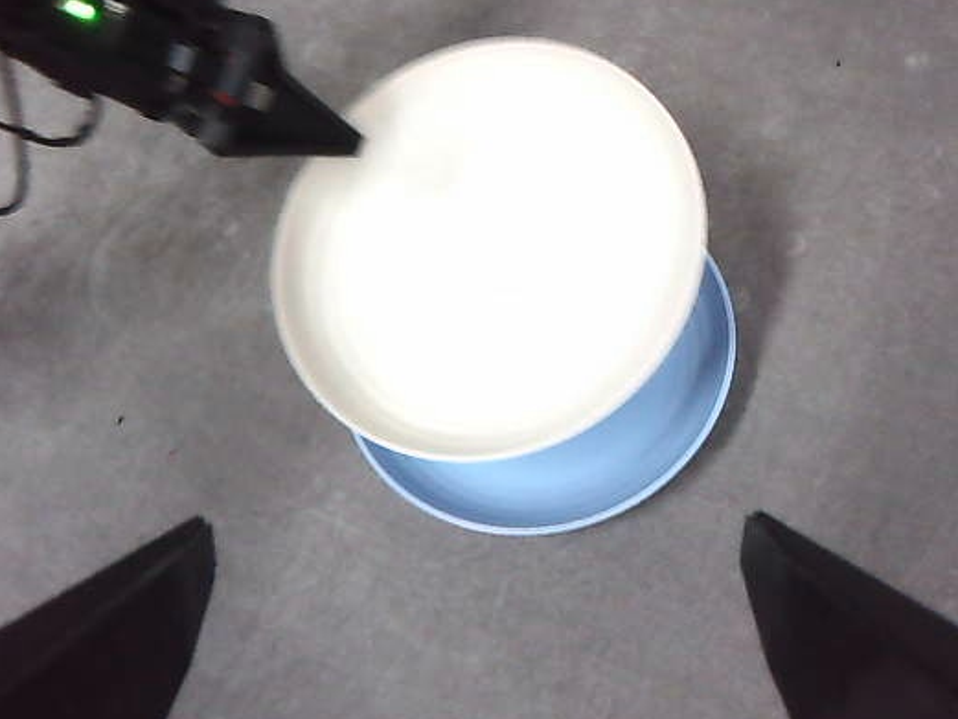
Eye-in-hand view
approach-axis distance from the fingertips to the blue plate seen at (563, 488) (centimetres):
24.2
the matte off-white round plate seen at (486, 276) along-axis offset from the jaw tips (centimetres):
26.2
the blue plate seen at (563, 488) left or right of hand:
right
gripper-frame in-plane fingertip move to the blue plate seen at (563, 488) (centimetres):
4.1 to the right; 13.7 down
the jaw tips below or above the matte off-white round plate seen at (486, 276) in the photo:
below
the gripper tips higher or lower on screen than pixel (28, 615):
higher
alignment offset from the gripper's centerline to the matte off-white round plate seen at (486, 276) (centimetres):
0.3 to the right; 3.7 down
